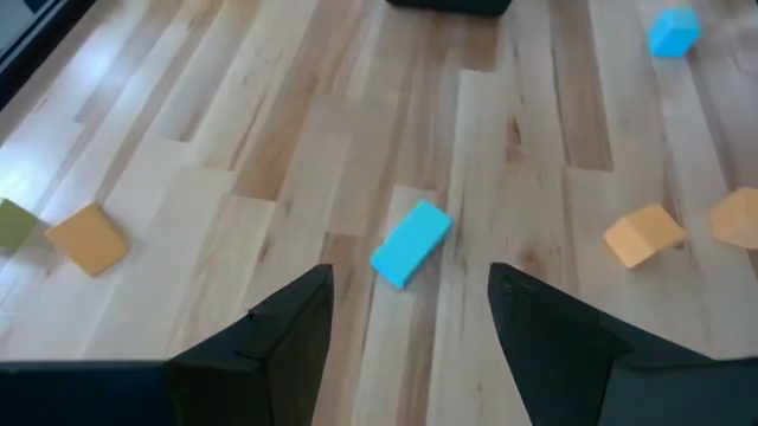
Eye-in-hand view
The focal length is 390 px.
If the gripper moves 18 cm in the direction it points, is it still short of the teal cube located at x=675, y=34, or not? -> Yes
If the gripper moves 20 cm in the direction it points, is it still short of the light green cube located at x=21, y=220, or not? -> No
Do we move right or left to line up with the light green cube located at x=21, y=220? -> left
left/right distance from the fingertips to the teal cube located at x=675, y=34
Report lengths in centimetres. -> right 26.7
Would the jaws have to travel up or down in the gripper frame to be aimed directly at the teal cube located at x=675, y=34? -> up
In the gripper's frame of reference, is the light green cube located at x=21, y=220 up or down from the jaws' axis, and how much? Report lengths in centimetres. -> down 4.1
